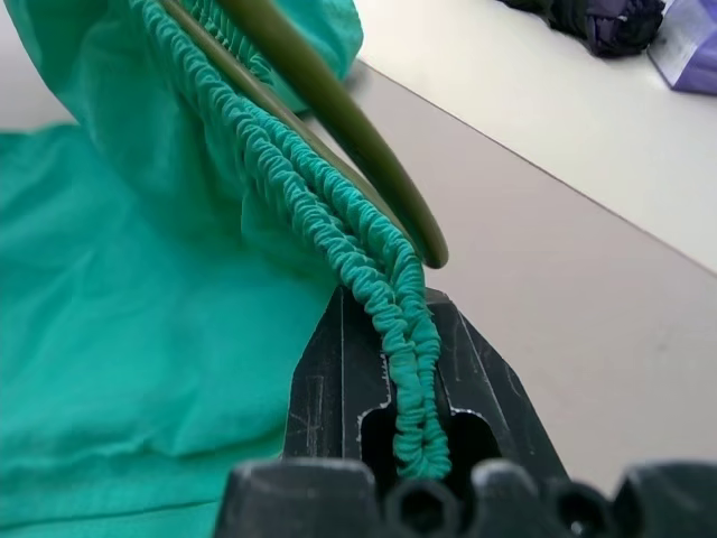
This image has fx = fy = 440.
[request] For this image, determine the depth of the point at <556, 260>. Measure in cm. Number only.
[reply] 23.5
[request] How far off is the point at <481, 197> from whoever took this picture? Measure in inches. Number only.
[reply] 10.5
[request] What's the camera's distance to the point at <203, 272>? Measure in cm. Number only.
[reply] 19.8
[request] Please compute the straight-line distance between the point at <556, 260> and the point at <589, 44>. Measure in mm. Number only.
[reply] 303
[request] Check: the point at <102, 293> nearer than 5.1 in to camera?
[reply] Nope
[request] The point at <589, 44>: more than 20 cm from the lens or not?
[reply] Yep
